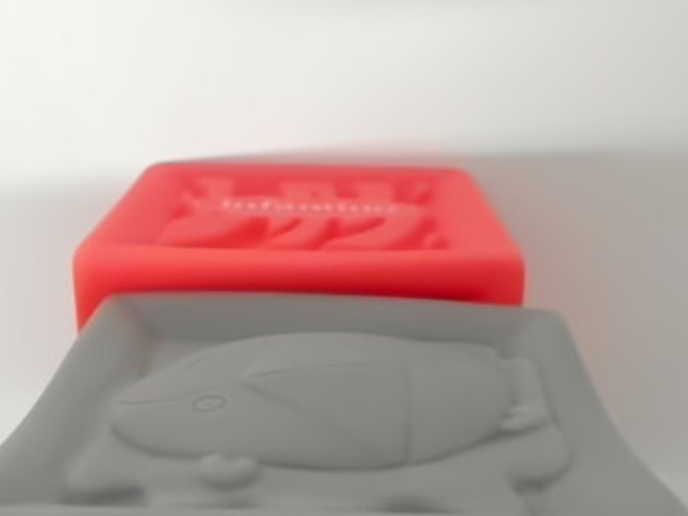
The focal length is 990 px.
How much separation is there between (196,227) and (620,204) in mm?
76

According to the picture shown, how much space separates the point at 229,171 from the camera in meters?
0.162

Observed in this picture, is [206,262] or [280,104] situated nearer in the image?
[206,262]

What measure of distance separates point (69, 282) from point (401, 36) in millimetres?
70

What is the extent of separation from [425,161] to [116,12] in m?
0.056

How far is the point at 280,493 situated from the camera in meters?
0.079

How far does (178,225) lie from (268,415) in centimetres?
5.0

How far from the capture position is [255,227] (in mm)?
133

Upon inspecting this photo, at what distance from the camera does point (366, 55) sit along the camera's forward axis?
6.34 inches

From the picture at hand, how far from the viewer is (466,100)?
163mm

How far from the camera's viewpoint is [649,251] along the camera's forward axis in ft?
0.561

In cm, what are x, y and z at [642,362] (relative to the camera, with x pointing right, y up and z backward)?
(5.3, -1.9, -17.7)

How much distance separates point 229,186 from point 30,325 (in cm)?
4.8

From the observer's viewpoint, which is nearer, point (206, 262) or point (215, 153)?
point (206, 262)

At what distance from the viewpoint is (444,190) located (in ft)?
0.503

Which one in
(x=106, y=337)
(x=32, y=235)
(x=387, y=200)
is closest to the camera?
(x=106, y=337)

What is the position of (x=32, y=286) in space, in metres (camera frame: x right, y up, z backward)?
(-0.054, -0.005, -0.171)

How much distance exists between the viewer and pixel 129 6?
15.8 centimetres

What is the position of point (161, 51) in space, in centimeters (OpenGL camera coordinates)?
(-3.0, 3.3, -16.0)

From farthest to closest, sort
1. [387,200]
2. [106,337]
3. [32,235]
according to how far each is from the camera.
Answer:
1. [32,235]
2. [387,200]
3. [106,337]

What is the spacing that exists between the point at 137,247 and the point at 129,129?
4.8 cm

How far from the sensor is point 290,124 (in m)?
0.164
